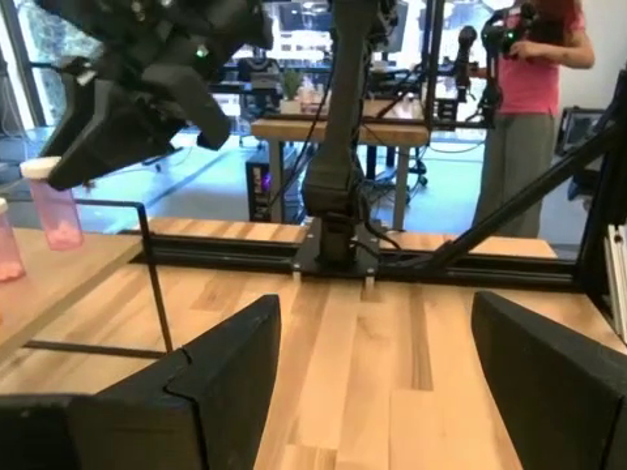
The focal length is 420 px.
Would it be wrong to say the pink pill bottle at (55,206) is in the left half of the picture?
no
Suppose a robot drags the pink pill bottle at (55,206) a little to the left. Relative to the image, is that away from the centre or toward the centre?
away from the centre
